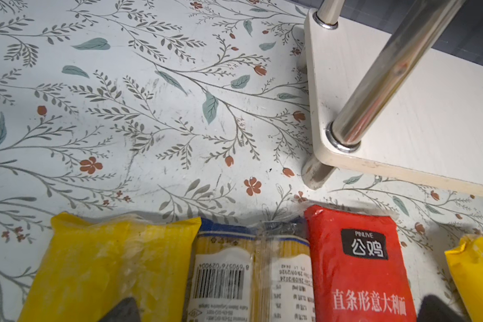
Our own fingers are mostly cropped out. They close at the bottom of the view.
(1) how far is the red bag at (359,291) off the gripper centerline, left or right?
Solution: right: 5.9 cm
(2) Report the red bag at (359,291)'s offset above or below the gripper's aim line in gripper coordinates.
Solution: down: 8.5 cm
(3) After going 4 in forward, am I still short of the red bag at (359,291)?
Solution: nope
